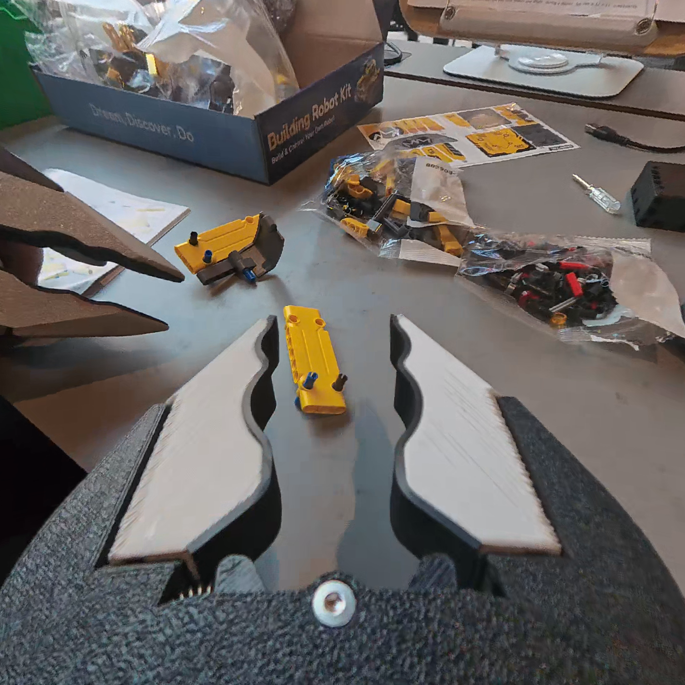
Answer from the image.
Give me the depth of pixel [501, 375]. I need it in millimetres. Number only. 209
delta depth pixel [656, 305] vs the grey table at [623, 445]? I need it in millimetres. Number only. 27
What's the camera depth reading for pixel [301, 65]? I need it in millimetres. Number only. 502
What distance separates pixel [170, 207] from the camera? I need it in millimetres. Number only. 337
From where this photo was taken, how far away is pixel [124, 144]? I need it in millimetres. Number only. 434
